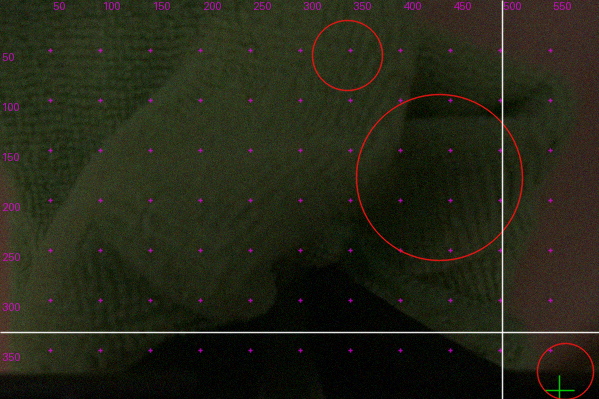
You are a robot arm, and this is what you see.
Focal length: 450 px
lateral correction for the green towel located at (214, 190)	left
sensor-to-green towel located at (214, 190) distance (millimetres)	77
